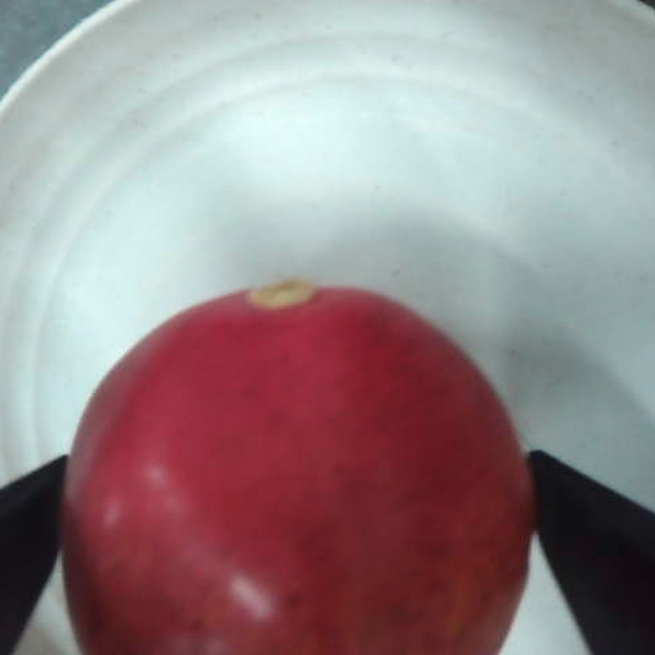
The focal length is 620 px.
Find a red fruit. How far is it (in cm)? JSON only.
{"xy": [298, 481], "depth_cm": 7.6}
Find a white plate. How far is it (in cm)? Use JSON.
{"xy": [501, 164], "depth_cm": 12.7}
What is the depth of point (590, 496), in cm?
10.1
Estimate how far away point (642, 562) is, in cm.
8.2
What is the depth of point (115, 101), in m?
0.137
